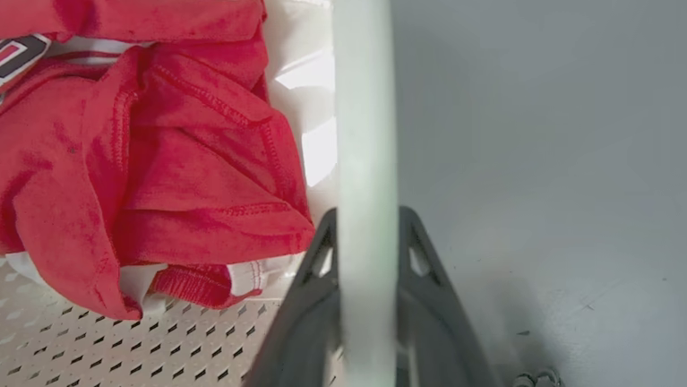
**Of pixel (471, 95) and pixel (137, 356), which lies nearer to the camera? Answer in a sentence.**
That's pixel (137, 356).

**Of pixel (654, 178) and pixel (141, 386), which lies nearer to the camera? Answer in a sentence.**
That's pixel (141, 386).

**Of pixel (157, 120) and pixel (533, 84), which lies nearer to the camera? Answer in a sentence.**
That's pixel (157, 120).

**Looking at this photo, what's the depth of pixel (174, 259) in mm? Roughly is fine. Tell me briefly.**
Maybe 244 mm.

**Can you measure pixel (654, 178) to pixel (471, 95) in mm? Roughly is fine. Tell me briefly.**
approx 190 mm

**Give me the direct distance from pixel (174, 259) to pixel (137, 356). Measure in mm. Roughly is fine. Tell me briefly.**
approx 55 mm

